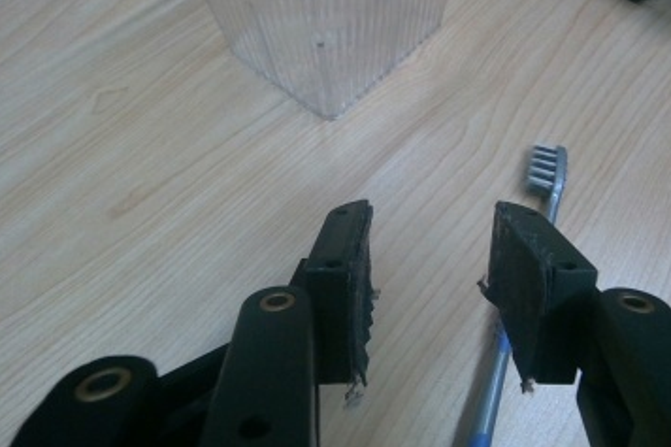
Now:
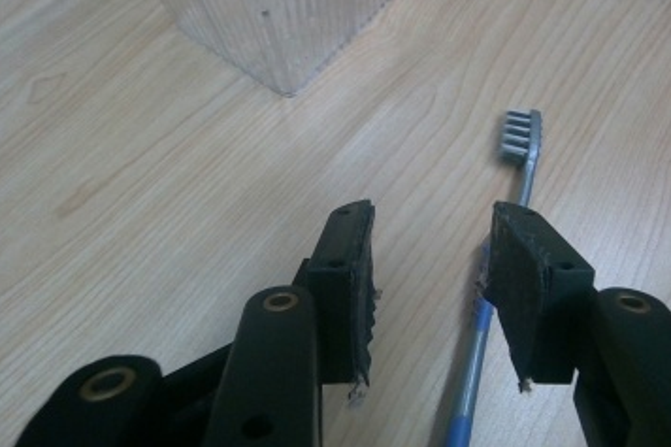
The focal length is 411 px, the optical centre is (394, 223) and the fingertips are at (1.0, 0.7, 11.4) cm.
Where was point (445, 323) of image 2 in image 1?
[468, 343]
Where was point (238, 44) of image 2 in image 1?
[287, 69]
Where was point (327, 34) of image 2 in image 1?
[368, 66]
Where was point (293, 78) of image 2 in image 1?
[335, 103]
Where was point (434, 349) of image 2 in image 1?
[456, 367]
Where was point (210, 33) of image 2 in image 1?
[262, 57]
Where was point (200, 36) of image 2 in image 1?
[252, 61]
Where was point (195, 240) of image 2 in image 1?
[234, 247]
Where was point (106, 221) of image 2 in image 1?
[154, 224]
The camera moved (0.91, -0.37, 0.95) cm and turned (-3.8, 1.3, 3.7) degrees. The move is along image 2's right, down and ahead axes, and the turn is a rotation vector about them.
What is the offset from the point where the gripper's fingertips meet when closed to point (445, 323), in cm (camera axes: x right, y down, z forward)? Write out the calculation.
In image 1: (468, 343)
Lens distortion: small
Corrected for the turn = (468, 343) rotated by (3.8, -1.3, -3.7) degrees = (464, 309)
Disparity in x = 464 − 445 = 19 px
Pixels from centre = 464 − 394 = 70 px
Depth = (focal length × move right − pixels from centre × move ahead) / disparity = (411 × 0.91 − 70 × 0.95) / 19 = (374.01 − 66.5) / 19 = 307.51 / 19 = 16.2 cm
Right of the camera = (x − centre x) × depth / focal length = (445 − 394) × 16.2 / 411 = 2.0 cm
Down from the camera = (y − centre y) × depth / focal length = (323 − 223) × 16.2 / 411 = 3.9 cm
From the fingertips = (right, down, depth) − fingertips = (2.0, 3.9, 16.2) − (1.0, 0.7, 11.4) = (1.0, 3.2, 4.8) cm
If I closed now, would that point be between the fingertips? no
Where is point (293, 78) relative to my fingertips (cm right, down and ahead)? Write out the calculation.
In image 1: (335, 103)
Lens distortion: small, but the shift is too small to rely on once the turn is undone
Depth ≈ 18.7 cm
Right of the camera = (x − centre x) × depth / focal length = (293 − 394) × 18.7 / 411 = -4.6 cm
Down from the camera = (y − centre y) × depth / focal length = (78 − 223) × 18.7 / 411 = -6.6 cm
From the fingertips = (right, down, depth) − fingertips = (-4.6, -6.6, 18.7) − (1.0, 0.7, 11.4) = (-5.6, -7.3, 7.3) cm
If I closed now, would that point be between the fingertips? no
